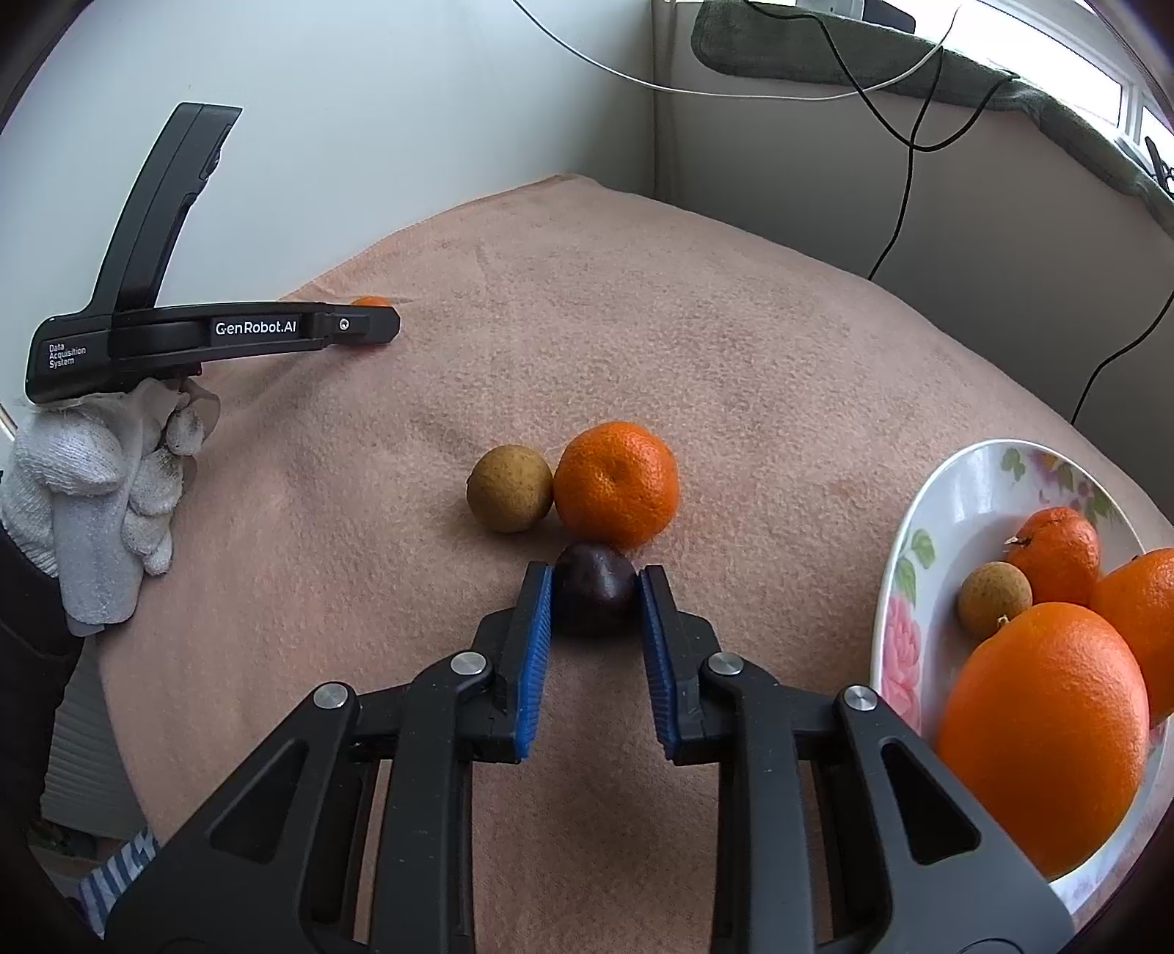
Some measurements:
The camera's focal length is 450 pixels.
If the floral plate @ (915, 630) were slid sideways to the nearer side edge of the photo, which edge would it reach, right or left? right
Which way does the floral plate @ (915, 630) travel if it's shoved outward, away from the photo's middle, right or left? right
